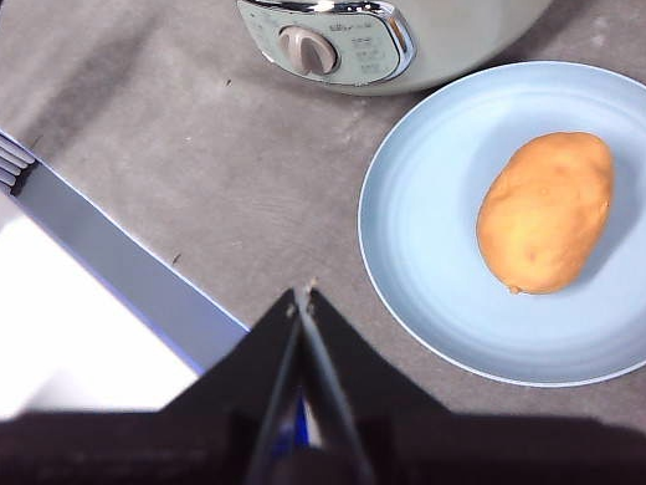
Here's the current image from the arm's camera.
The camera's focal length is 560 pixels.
- How long does the potato measure from end to end?
- In real life, the potato is about 9.3cm long.
- Depth reading at the potato?
- Seen from the camera, the potato lies at a depth of 28.6cm.
- Looking at this photo, what's the depth of the plate?
- Seen from the camera, the plate lies at a depth of 30.8cm.
